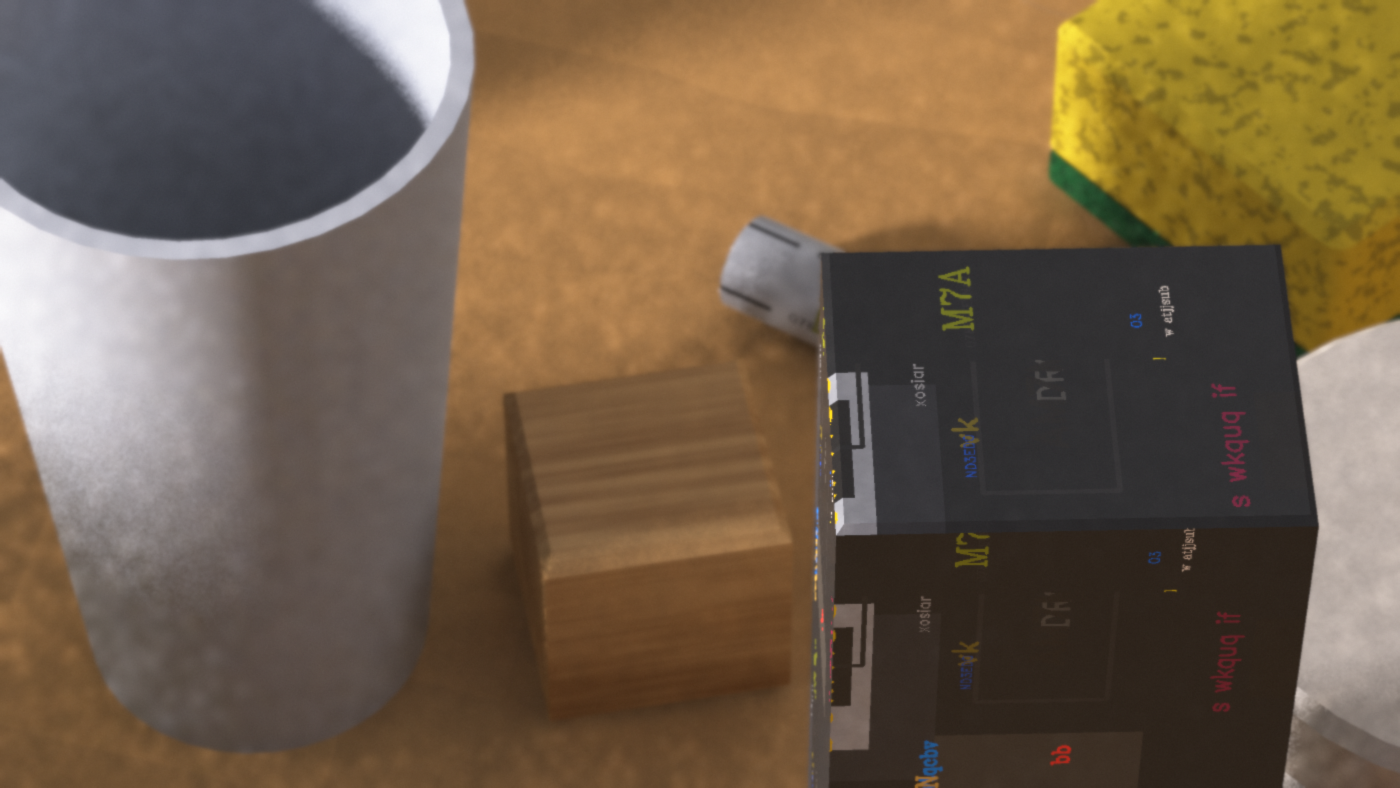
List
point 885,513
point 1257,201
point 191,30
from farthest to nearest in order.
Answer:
point 1257,201 → point 191,30 → point 885,513

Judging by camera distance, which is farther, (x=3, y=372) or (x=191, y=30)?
(x=3, y=372)

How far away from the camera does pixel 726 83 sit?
0.785m

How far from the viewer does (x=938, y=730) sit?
1.691 ft

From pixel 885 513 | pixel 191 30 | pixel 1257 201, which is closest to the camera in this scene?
pixel 885 513

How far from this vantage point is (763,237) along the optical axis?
2.440 ft

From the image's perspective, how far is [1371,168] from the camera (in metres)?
0.727

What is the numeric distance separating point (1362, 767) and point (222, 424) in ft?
0.495

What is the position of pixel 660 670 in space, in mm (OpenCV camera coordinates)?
(-5, 38, 697)

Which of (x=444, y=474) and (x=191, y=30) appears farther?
(x=444, y=474)

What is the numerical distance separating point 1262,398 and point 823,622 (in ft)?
0.179

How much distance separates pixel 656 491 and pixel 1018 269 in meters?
0.178

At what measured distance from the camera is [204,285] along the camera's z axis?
615mm

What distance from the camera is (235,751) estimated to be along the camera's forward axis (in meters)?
0.699

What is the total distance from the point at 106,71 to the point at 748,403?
0.099m

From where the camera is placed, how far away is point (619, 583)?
68.2cm

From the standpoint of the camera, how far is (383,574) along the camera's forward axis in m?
0.680

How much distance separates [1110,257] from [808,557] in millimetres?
212

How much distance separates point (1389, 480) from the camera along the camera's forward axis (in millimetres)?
606

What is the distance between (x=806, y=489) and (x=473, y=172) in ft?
0.262

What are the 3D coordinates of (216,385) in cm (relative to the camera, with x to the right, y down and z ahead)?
(-6.0, -0.1, 63.1)

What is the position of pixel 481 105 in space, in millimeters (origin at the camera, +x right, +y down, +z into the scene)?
(-33, -44, 782)

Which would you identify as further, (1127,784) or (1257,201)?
(1257,201)
